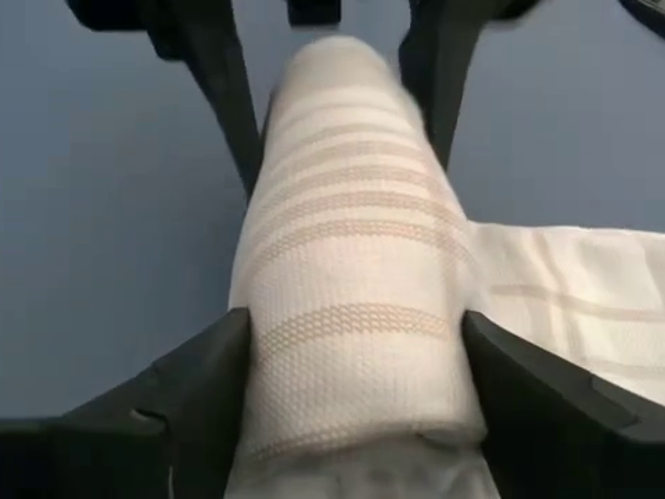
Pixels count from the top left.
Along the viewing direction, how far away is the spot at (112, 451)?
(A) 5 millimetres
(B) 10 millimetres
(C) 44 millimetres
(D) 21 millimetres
C
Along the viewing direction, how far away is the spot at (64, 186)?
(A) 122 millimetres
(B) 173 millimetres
B
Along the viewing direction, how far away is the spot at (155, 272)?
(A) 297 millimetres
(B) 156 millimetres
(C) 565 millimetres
B
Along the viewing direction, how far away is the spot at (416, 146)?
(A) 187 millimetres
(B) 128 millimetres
B
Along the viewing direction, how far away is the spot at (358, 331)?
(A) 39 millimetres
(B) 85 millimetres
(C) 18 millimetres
B
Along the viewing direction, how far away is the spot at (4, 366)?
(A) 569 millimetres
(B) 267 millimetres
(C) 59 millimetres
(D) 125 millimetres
D
